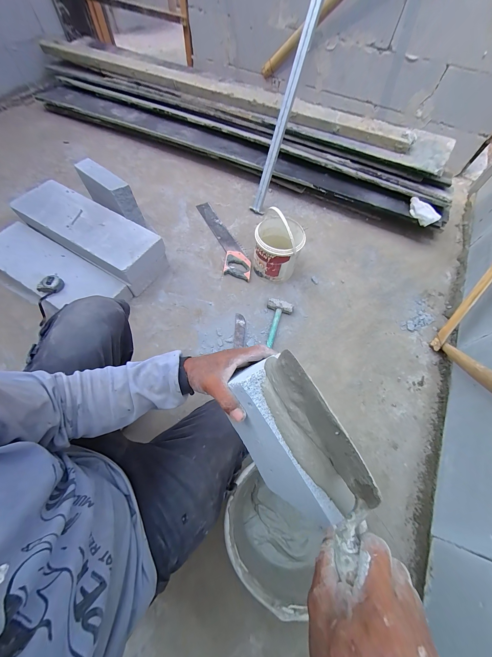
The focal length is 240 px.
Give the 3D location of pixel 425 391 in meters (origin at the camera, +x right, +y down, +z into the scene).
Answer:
(0.632, 0.222, 0.853)

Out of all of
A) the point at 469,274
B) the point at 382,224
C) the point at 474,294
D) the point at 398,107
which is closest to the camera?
the point at 474,294

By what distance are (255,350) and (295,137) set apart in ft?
4.26

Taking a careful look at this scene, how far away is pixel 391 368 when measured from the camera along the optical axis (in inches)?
34.86

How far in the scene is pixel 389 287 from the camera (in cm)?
103.6

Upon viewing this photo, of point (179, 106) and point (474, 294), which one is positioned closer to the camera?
point (474, 294)

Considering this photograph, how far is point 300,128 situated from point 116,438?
1.47 m

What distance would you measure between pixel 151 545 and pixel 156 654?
41.2cm

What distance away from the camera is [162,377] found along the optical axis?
13.45 inches

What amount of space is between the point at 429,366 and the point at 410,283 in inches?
15.11

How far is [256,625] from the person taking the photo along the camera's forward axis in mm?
565

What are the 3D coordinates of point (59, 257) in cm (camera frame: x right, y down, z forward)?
(-74.5, -28.2, 96.9)

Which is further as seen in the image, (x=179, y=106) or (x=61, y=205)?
(x=179, y=106)

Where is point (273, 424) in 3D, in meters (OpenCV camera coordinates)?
(0.030, 0.106, 0.268)

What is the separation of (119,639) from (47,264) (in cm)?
111.1

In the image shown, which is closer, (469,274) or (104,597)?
(104,597)

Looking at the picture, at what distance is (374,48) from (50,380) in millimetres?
1986

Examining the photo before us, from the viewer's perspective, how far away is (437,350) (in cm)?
89.3

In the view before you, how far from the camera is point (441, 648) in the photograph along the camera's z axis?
0.50 metres

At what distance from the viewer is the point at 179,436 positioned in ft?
1.67

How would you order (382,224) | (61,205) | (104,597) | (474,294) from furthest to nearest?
1. (382,224)
2. (61,205)
3. (474,294)
4. (104,597)

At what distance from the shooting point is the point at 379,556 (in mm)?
192

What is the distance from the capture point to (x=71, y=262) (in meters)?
0.96
